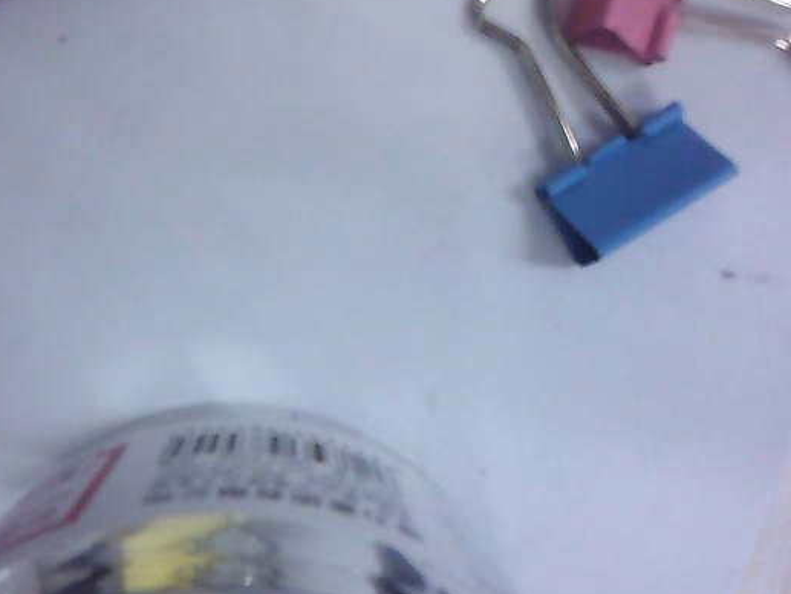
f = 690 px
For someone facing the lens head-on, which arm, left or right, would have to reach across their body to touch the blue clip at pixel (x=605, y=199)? Right
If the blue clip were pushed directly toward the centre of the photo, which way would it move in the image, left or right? Left
